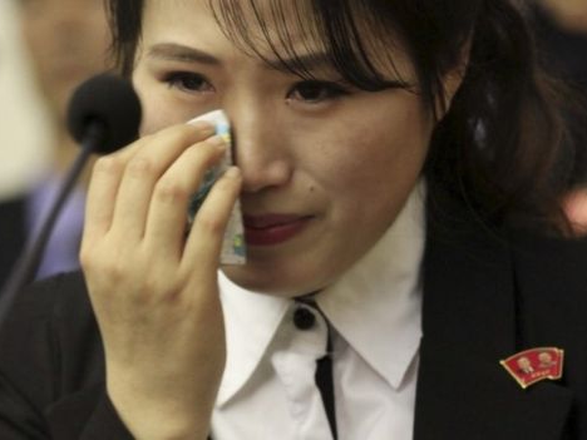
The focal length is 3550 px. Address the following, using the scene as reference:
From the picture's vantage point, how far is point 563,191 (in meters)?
4.60

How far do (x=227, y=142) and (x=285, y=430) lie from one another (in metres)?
0.46

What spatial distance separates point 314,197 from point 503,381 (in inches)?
14.7

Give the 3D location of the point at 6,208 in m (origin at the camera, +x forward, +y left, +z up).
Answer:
(7.23, 0.58, 0.02)

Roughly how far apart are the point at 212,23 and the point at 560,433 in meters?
0.60

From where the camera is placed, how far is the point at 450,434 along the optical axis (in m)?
3.88

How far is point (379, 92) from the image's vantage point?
377cm

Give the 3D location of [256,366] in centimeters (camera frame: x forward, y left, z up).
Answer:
(407, 4, -17)

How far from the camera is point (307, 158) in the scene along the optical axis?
3.72 meters

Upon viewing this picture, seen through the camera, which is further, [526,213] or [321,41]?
[526,213]

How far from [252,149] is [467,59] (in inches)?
21.1

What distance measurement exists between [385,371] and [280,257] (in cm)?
30

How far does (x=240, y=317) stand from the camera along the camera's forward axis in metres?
4.14

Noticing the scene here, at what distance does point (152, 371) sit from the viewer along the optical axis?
371 centimetres

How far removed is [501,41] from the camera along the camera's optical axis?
435 cm

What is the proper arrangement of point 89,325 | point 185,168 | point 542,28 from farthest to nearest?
1. point 542,28
2. point 89,325
3. point 185,168

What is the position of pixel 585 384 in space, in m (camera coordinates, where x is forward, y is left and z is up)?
(3.92, -0.32, -0.18)

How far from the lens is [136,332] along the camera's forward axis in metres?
3.71

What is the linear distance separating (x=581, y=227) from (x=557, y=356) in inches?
28.8

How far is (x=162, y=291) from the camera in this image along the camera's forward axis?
3.66m

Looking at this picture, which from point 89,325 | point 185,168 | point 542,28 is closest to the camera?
point 185,168
